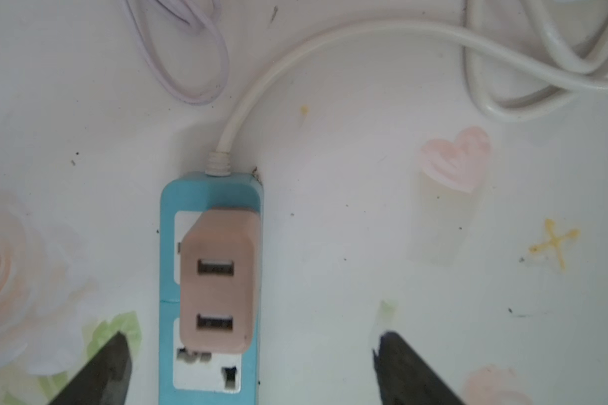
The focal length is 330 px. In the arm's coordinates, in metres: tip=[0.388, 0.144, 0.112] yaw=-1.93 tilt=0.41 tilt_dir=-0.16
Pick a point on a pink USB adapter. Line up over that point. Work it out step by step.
Pink USB adapter: pixel (219, 283)
Going straight down, the gripper lands at: (262, 306)
Offset right in the image ≈ -0.015 m
Offset up in the image ≈ 0.008 m
Image right, in the arm's axes = (cos(yaw), sin(yaw)) = (cos(-1.93), sin(-1.93)) = (-0.352, -0.936)
Image up, in the arm's axes = (-sin(yaw), cos(yaw)) = (0.936, -0.352)
Move = offset right × image right + offset up × image up = -0.015 × (-0.352, -0.936) + 0.008 × (0.936, -0.352) = (0.013, 0.011) m
Target = tip + move = (0.388, 0.144) + (0.013, 0.011) = (0.401, 0.155) m
Distance to move = √(0.013² + 0.011²) = 0.017 m
Lined up already (within 0.02 m)? 0.017 < 0.02, so yes
